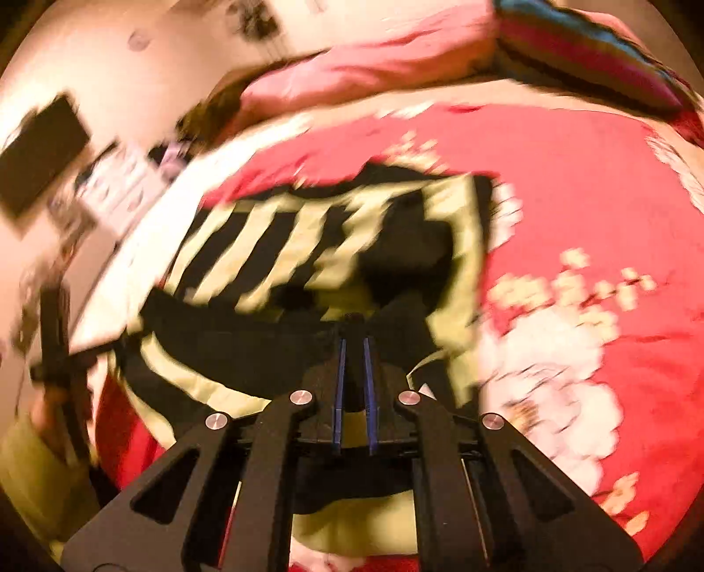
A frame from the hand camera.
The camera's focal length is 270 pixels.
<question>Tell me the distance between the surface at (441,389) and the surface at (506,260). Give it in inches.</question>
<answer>roughly 5 in</answer>
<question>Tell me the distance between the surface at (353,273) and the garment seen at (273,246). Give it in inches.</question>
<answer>roughly 5 in</answer>
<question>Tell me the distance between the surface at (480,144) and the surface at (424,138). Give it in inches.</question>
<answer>roughly 3 in</answer>
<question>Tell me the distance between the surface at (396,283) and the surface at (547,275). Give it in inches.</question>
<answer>roughly 5 in</answer>
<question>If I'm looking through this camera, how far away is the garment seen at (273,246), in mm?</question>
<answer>It's roughly 290 mm from the lens.</answer>
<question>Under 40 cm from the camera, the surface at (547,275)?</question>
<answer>Yep.</answer>
